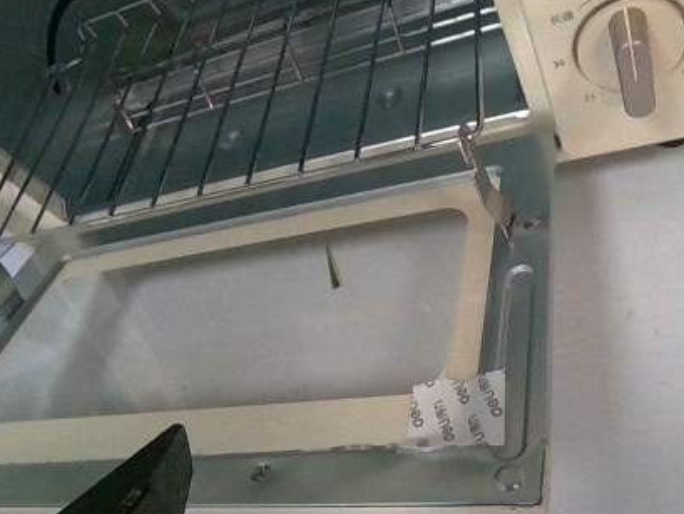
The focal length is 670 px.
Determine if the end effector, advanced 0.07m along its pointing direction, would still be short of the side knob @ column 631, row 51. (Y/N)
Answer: Y.
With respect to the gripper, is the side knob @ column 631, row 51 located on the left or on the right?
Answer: With the gripper as reference, the side knob @ column 631, row 51 sits to the right.
